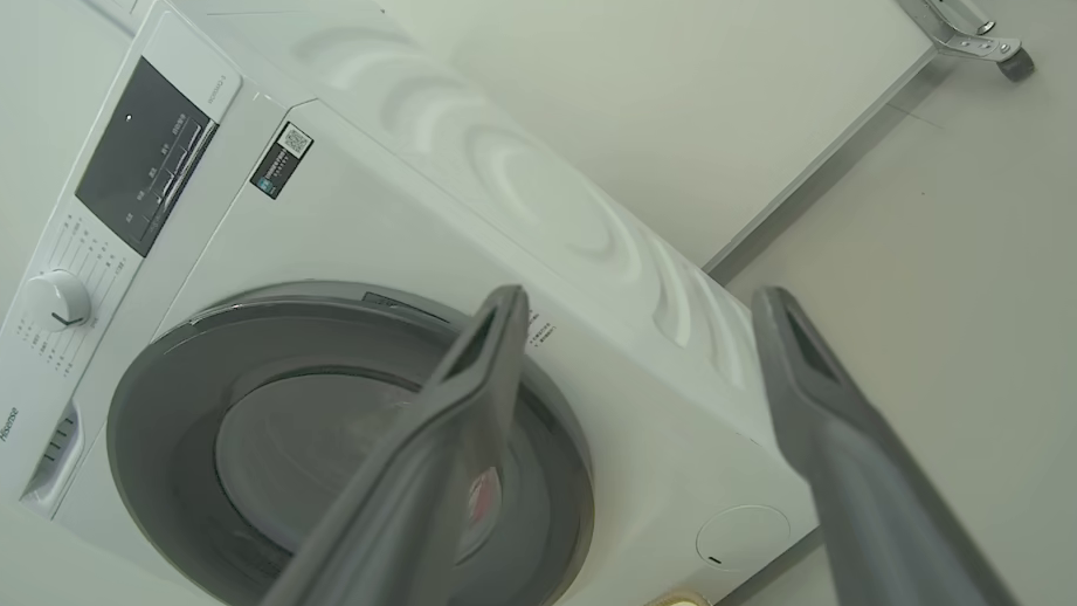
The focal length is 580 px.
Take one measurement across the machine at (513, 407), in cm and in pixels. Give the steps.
Real size ≈ 80.7 cm
Edges: (61, 191), (793, 542)
Apparent size = √((793 − 61)² + (542 − 191)²) = 812 px
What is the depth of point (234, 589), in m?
0.636
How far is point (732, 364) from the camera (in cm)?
76.5
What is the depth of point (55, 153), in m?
1.030
